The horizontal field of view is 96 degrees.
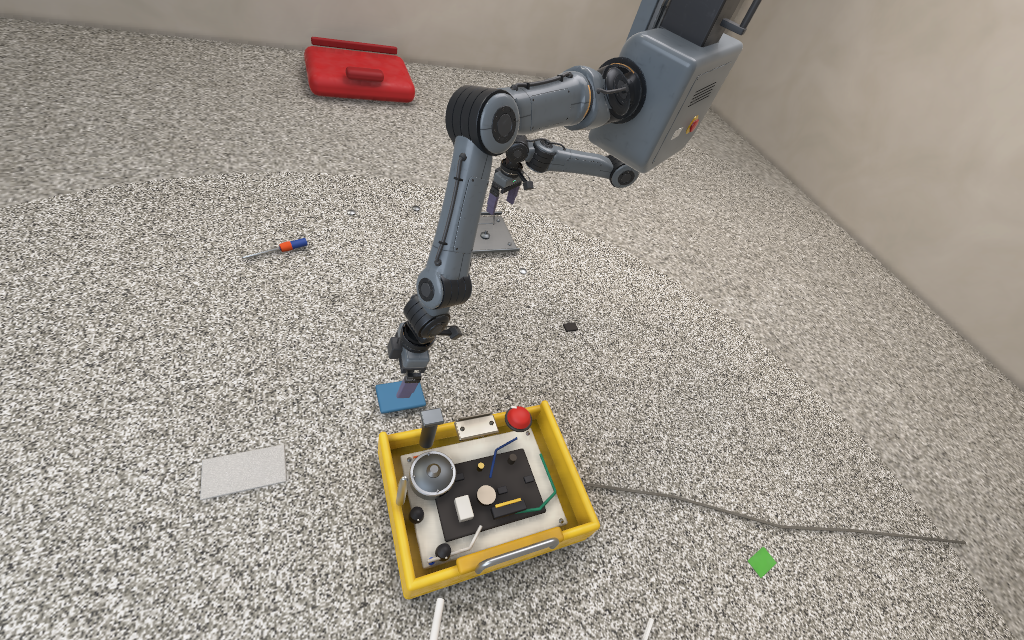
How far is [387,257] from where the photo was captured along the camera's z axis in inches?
67.52

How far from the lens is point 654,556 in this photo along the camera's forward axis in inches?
48.87

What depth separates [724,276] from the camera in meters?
2.163

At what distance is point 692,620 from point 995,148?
8.367 feet

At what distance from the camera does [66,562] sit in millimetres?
943

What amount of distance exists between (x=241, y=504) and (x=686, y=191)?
2498 millimetres

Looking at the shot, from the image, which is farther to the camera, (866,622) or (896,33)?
(896,33)

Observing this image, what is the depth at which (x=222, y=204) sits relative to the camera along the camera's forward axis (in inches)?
66.36

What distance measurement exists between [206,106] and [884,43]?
3.414 meters

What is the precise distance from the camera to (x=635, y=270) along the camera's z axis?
6.652ft

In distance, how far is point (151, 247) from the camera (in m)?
1.490

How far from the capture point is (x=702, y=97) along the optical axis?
3.547 feet

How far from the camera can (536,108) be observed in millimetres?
788

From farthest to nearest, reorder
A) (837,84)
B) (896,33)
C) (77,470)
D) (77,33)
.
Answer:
(837,84) → (896,33) → (77,33) → (77,470)

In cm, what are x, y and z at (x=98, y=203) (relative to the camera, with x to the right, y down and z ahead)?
(-137.9, -38.9, 155.2)

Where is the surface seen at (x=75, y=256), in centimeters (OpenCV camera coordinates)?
(-131.5, -19.1, 140.2)

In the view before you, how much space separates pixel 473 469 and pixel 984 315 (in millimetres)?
2620

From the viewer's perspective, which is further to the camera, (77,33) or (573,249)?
(77,33)

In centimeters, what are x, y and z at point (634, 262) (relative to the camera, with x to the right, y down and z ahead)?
(54.3, -25.5, 206.3)

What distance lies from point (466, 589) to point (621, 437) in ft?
2.096

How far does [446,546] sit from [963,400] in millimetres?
2293

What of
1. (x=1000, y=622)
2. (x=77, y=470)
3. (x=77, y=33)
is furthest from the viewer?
(x=77, y=33)

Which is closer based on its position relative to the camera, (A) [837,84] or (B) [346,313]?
(B) [346,313]
